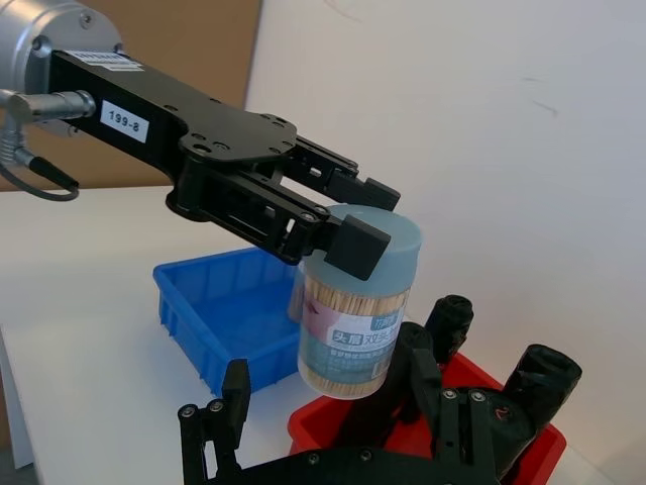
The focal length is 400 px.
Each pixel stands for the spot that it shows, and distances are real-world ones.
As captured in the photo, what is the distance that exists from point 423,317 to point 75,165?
0.654 m

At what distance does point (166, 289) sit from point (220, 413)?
0.328 m

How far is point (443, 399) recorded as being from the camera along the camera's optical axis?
138 mm

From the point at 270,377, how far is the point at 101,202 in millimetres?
468

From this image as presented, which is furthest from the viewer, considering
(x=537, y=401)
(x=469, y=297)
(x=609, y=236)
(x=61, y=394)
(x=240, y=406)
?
(x=469, y=297)

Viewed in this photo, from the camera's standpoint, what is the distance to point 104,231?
24.36 inches

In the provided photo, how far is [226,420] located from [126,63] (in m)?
0.159

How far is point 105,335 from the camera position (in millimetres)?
450

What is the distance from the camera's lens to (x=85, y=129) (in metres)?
0.161

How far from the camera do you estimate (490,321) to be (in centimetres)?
53.9

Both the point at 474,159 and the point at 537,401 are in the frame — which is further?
the point at 474,159

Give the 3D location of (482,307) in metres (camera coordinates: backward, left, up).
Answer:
(-0.543, -0.221, -0.089)

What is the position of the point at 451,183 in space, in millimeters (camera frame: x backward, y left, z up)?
(-549, -180, 82)

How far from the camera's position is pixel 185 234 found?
67.0cm

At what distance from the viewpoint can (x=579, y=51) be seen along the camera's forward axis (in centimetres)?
42.3

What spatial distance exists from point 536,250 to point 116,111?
0.477 m

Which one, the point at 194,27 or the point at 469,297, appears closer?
the point at 469,297

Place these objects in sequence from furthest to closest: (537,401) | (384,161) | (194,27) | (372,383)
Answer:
(194,27) → (384,161) → (537,401) → (372,383)

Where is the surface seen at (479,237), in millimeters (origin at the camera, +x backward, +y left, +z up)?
(-531, -212, 7)

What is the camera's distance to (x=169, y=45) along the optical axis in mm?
702

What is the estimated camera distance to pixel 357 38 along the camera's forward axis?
0.626 meters

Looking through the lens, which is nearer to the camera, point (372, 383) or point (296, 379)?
point (372, 383)

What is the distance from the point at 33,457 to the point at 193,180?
1.142 feet
